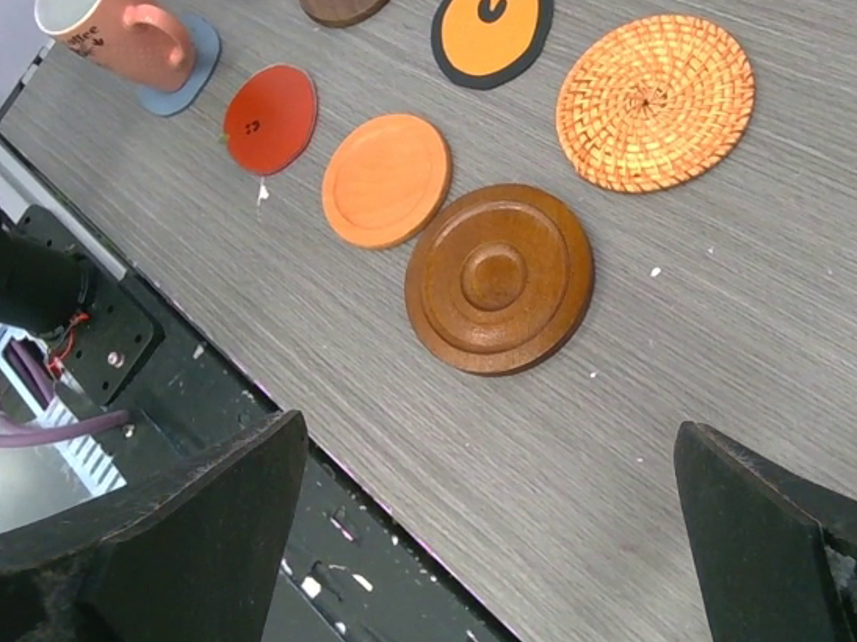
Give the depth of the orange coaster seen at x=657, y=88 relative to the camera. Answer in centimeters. 36.9
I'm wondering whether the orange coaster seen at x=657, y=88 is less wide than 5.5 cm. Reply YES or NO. NO
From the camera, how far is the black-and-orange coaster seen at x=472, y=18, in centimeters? 43.0
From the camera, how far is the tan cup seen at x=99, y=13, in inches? 17.2
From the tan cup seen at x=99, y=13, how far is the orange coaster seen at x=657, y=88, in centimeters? 36.1
